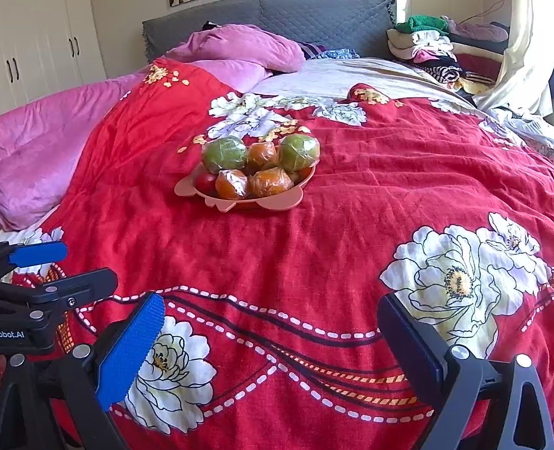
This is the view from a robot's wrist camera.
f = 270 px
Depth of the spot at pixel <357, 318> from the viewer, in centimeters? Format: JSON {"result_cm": 17}
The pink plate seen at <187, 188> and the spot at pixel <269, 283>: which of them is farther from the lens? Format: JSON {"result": "pink plate seen at <187, 188>"}
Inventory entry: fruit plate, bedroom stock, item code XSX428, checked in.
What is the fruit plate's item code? XSX428
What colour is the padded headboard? The headboard is grey.
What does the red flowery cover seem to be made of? It seems to be made of fabric.
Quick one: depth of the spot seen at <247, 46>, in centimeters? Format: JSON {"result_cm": 87}
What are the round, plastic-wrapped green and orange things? They look like pieces of fruit.
